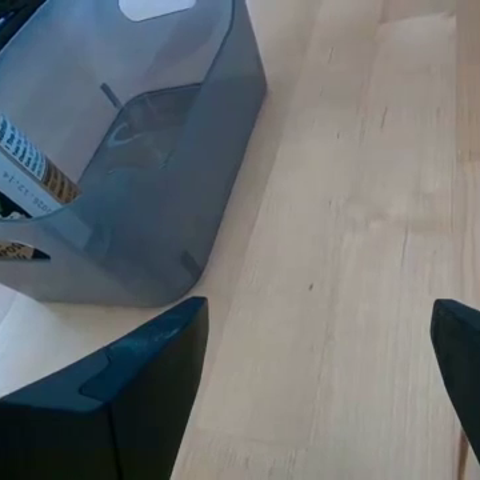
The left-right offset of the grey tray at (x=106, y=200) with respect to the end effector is 0.069 meters to the left.
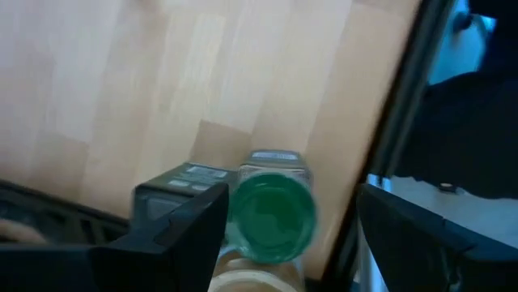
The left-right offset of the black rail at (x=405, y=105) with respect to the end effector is 0.109 meters to the right.
